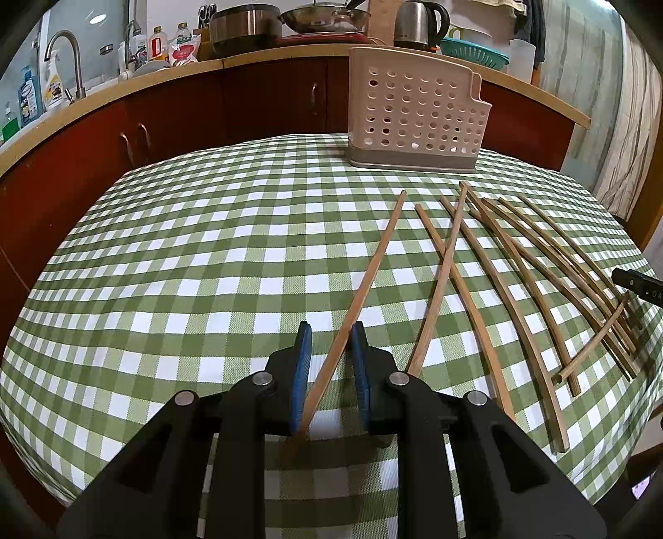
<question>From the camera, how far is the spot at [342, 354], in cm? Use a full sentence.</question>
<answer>The camera sees the spot at [342, 354] at a depth of 12.5 cm.</answer>
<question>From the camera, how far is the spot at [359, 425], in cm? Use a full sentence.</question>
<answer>The camera sees the spot at [359, 425] at a depth of 10.0 cm.</answer>
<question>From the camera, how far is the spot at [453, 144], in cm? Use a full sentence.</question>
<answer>The camera sees the spot at [453, 144] at a depth of 26.8 cm.</answer>
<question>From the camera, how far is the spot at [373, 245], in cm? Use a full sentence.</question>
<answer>The camera sees the spot at [373, 245] at a depth of 18.5 cm.</answer>
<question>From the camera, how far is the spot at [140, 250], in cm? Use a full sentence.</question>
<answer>The camera sees the spot at [140, 250] at a depth of 18.1 cm.</answer>
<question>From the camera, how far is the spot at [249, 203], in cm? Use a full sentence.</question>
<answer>The camera sees the spot at [249, 203] at a depth of 22.6 cm.</answer>
